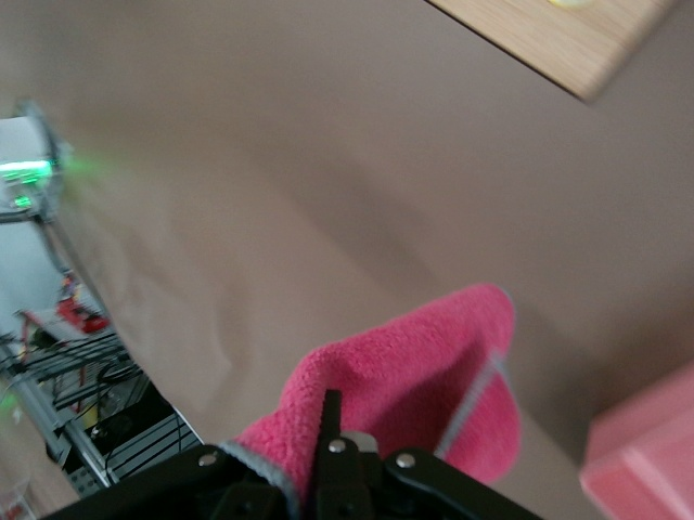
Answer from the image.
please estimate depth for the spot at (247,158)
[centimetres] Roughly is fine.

Approx. 66 centimetres

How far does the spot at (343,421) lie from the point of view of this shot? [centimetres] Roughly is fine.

Approx. 16 centimetres

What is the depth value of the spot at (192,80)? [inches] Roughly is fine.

Approx. 27 inches

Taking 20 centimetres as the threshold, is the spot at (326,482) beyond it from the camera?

Nope

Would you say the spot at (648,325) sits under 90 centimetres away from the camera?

Yep

